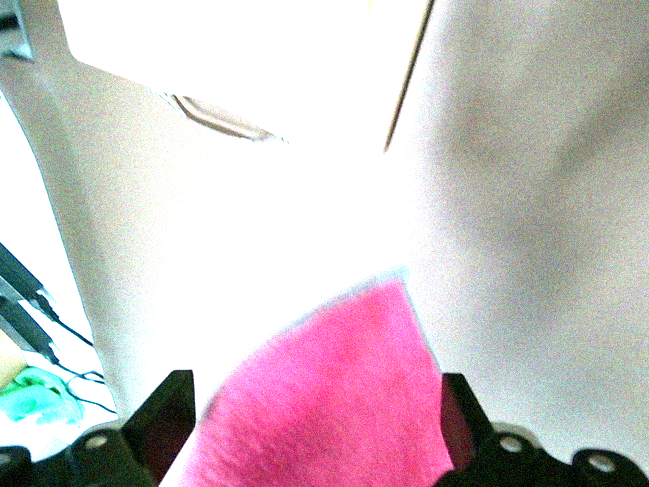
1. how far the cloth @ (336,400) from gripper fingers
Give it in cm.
Around 1.0 cm, I'd say.
